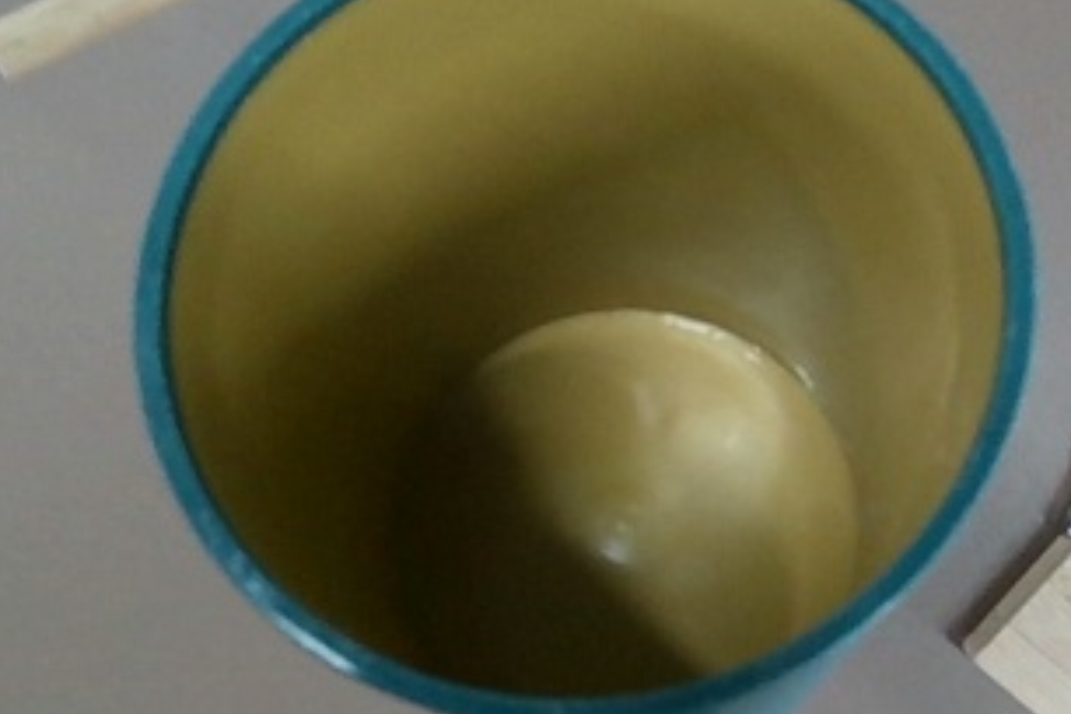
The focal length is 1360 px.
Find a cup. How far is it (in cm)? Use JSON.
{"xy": [589, 292], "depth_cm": 19.0}
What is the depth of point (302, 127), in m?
0.13
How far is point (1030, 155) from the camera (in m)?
0.51
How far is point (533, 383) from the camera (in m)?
0.20
